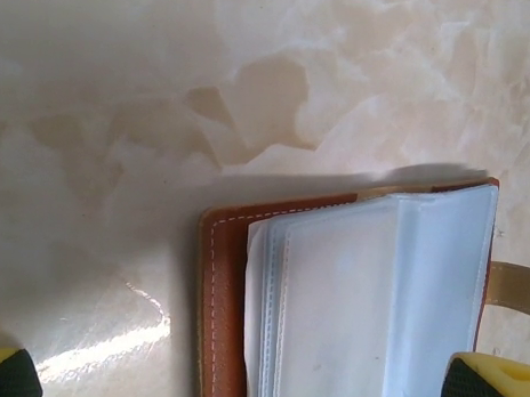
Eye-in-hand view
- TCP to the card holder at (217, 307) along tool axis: 2 cm
